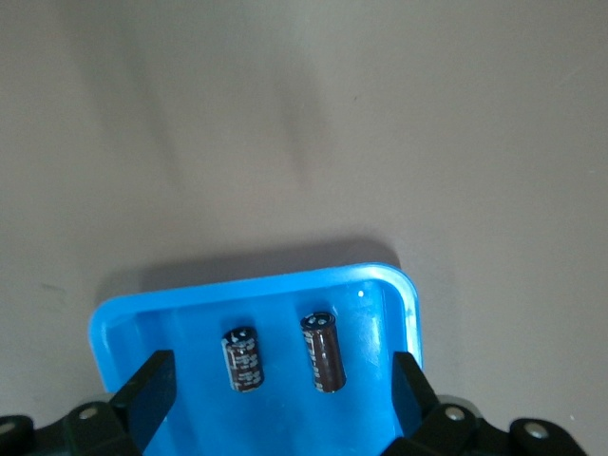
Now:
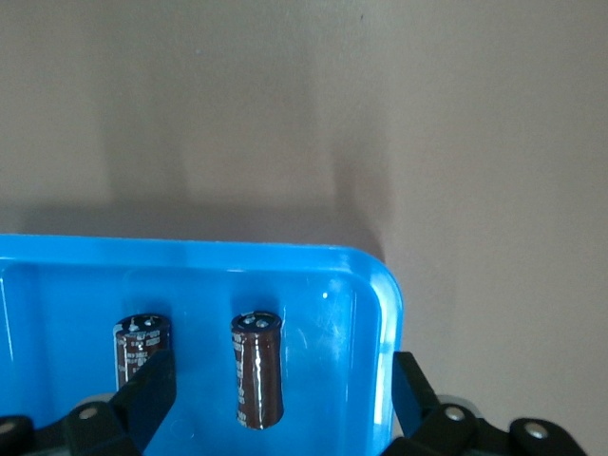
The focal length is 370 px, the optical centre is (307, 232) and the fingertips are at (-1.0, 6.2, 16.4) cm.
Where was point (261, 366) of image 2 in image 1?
[326, 351]
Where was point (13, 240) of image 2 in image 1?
[137, 298]
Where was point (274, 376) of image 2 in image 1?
[336, 356]
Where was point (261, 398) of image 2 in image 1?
[330, 372]
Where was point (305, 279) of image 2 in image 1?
[345, 286]
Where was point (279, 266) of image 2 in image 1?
[326, 283]
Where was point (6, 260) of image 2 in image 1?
[133, 312]
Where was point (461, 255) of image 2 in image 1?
[454, 249]
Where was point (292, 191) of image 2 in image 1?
[324, 228]
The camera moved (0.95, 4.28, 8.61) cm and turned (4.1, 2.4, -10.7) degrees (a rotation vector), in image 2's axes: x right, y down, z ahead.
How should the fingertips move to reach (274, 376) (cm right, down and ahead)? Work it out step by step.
In image 1: (336, 356)
Lens distortion: small, but the parallax is too slight for a reliable depth
Depth by eye ≈ 20.8 cm
Right of the camera = (x − centre x) × depth ÷ focal length = (274 − 307) × 20.8 ÷ 370 = -1.9 cm
Down from the camera = (y − centre y) × depth ÷ focal length = (376 − 232) × 20.8 ÷ 370 = 8.1 cm
From the fingertips = (right, down, depth) − fingertips = (-1.9, 8.1, 20.8) − (-1.0, 6.2, 16.4) = (-0.9, 1.9, 4.4) cm
Between the fingers? no
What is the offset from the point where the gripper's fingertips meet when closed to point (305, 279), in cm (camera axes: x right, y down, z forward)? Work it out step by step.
In image 1: (345, 286)
Lens distortion: small
Corrected for the turn = (345, 286) rotated by (-4.1, -2.4, 10.7) degrees = (317, 318)
Parallax in y = 318 − 279 = 39 px
Pixels from centre = 318 − 232 = 86 px
Depth = (focal length × move down − pixels from centre × move ahead) ÷ parallax = (370 × 4.28 − 86 × 8.61) ÷ 39 = (1583.6 − 740.46) ÷ 39 = 843.14 ÷ 39 = 21.6 cm
Right of the camera = (x − centre x) × depth ÷ focal length = (305 − 307) × 21.6 ÷ 370 = -0.1 cm
Down from the camera = (y − centre y) × depth ÷ focal length = (279 − 232) × 21.6 ÷ 370 = 2.7 cm
From the fingertips = (right, down, depth) − fingertips = (-0.1, 2.7, 21.6) − (-1.0, 6.2, 16.4) = (0.9, -3.5, 5.2) cm
Between the fingers? no
